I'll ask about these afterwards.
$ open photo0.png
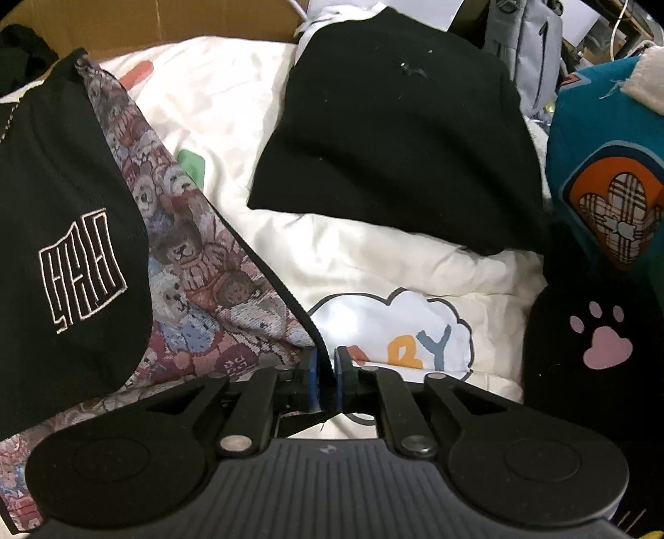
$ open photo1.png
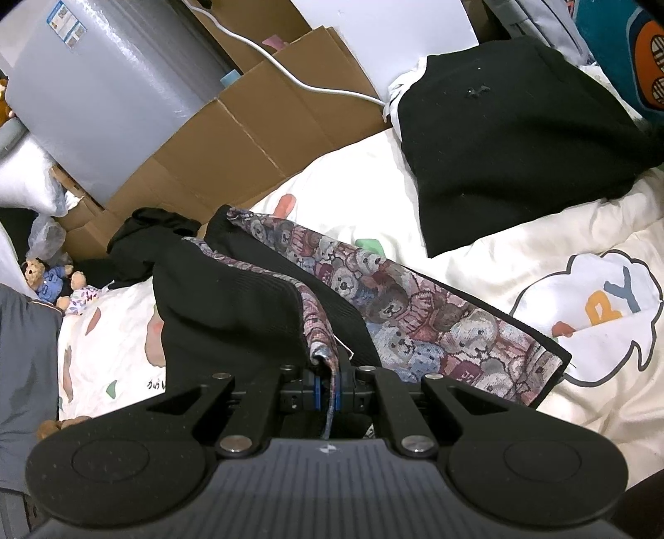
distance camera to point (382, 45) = 35.8 cm
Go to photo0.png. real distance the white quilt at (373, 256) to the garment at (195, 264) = 12.6 cm
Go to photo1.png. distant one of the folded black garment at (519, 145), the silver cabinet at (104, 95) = the silver cabinet
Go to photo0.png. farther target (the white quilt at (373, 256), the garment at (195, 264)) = the white quilt
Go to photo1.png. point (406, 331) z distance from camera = 22.3 cm
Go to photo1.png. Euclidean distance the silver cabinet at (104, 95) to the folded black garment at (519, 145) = 76.2 cm
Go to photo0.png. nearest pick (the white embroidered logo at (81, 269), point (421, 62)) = the white embroidered logo at (81, 269)
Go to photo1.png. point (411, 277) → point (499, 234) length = 8.7 cm
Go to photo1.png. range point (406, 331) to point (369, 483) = 18.3 cm
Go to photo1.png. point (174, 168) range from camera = 56.2 cm
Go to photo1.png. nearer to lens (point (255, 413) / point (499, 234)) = point (255, 413)
